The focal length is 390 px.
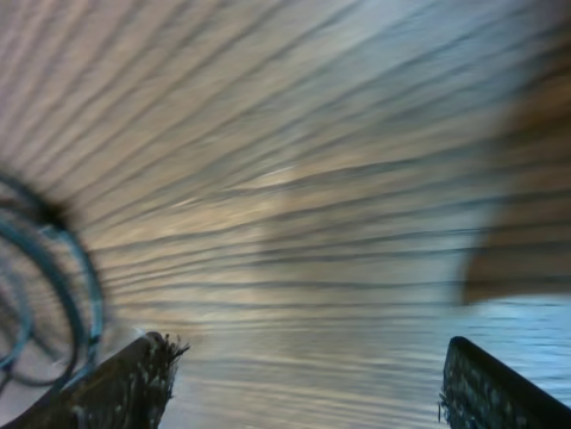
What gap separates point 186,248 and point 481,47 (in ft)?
0.39

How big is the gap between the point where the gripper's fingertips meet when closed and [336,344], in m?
0.04

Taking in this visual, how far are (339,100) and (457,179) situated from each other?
0.112 feet

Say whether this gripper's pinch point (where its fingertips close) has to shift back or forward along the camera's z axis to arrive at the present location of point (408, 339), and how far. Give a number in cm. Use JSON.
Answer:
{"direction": "forward", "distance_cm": 2.2}

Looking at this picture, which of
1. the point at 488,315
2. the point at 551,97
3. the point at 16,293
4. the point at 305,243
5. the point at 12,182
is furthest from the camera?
the point at 16,293

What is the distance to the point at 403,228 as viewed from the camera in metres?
0.10

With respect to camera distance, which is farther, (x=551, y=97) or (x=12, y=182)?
(x=12, y=182)

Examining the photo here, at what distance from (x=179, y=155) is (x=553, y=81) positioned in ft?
0.35

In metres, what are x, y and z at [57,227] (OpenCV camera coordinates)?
(-0.110, 0.006, 0.195)

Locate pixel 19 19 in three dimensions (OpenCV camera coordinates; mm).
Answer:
(-92, -68, 140)

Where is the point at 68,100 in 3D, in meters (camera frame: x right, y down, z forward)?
(-0.079, -0.042, 0.146)

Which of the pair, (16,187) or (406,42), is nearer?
(406,42)

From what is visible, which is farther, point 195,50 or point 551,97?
point 195,50

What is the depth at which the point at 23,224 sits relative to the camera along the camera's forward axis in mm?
212

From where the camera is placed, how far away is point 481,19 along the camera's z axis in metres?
0.07

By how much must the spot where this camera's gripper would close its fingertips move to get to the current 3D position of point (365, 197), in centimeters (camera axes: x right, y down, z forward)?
(1.5, -3.9, 0.8)

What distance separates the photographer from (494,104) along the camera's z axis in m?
0.08

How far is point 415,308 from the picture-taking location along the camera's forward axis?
0.363 ft

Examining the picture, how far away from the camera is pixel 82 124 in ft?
0.49

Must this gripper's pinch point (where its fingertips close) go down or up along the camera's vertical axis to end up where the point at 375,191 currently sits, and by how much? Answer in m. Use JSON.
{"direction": "up", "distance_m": 0.040}

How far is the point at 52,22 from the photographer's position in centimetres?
13.2

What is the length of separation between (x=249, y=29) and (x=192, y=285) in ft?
0.34

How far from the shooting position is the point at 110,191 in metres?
0.16

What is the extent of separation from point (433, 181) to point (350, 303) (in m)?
0.05

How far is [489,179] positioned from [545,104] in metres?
0.02

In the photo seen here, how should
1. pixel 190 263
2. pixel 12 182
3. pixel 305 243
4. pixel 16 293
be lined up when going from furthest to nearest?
pixel 16 293
pixel 12 182
pixel 190 263
pixel 305 243

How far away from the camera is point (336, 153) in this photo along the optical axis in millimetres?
101
